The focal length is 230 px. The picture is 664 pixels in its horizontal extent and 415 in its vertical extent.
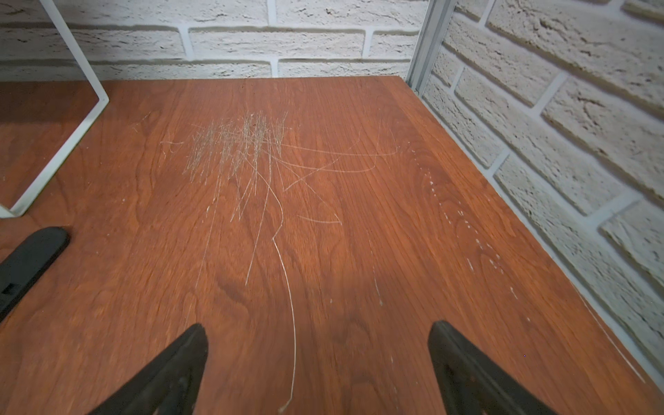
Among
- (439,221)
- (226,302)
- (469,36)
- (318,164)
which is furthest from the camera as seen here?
(469,36)

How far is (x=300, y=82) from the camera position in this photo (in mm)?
412

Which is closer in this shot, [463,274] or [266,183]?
[463,274]

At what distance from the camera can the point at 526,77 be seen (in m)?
0.273

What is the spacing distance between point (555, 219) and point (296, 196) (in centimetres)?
29.3

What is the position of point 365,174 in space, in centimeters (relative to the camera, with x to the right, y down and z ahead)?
(5.3, -3.4, 28.2)

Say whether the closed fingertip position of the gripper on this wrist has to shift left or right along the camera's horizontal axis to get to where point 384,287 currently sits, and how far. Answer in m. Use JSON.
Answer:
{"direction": "right", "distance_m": 0.052}

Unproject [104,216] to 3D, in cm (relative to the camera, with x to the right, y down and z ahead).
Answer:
(-20.7, 1.1, 22.2)

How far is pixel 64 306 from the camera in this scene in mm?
171

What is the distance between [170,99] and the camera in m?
0.360

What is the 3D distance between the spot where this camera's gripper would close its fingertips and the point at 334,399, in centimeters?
8.0

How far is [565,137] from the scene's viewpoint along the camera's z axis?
0.796 feet

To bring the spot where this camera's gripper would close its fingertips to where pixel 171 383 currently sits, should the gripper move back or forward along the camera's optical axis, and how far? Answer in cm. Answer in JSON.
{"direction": "back", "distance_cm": 1.8}

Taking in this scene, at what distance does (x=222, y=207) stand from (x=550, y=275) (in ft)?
1.026

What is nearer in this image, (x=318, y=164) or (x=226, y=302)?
(x=226, y=302)

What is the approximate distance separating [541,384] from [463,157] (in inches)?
9.03

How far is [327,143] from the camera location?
315 millimetres

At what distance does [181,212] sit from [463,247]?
0.276 m

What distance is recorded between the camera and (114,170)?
10.27 inches

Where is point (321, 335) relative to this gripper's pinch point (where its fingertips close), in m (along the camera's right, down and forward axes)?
(-0.001, 0.037, 0.071)

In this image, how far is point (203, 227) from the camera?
21.9 cm

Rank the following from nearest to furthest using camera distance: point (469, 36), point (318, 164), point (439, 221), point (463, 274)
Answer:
point (463, 274) → point (439, 221) → point (318, 164) → point (469, 36)

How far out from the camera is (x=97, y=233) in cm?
21.0

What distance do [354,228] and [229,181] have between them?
146 mm

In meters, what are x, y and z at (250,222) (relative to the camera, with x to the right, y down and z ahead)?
(-0.069, 0.016, 0.226)

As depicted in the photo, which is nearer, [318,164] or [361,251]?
[361,251]

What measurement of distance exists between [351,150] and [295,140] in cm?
7.5
